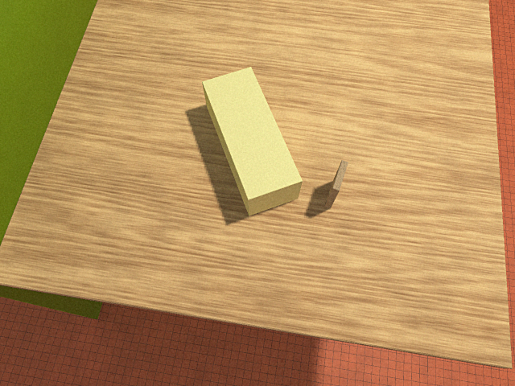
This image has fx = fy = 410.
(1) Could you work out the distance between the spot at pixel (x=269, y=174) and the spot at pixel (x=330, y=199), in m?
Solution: 0.119
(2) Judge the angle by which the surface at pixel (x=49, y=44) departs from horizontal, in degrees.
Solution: 90
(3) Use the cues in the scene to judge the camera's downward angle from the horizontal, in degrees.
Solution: 68
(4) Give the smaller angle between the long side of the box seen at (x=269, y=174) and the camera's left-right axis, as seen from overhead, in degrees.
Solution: 69
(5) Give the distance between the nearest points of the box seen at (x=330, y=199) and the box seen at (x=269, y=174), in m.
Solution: 0.050
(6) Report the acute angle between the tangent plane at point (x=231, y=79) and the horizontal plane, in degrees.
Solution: 0
